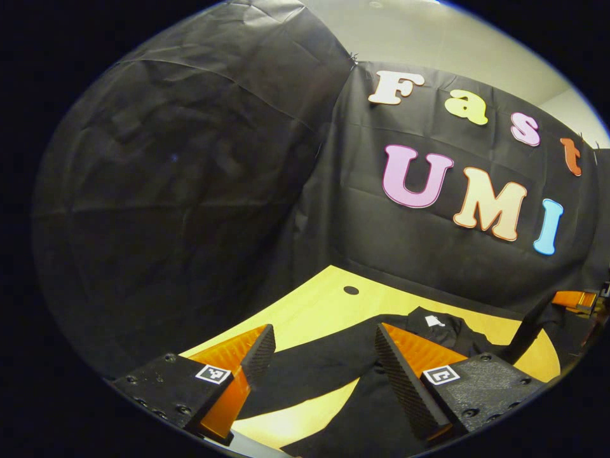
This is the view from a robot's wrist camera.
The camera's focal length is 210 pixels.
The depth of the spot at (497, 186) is 550 mm.
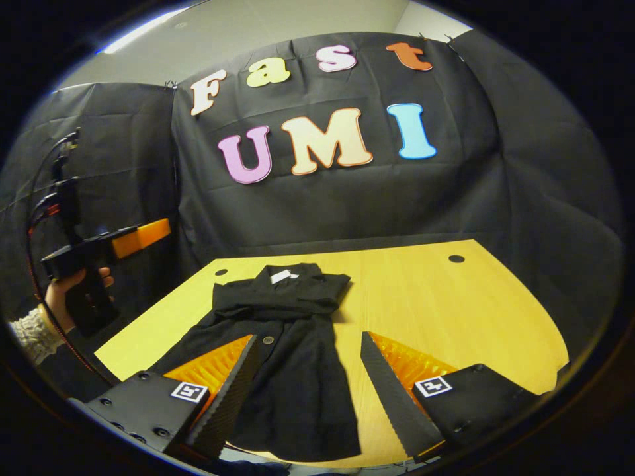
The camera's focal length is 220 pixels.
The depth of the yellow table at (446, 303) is 385 mm.
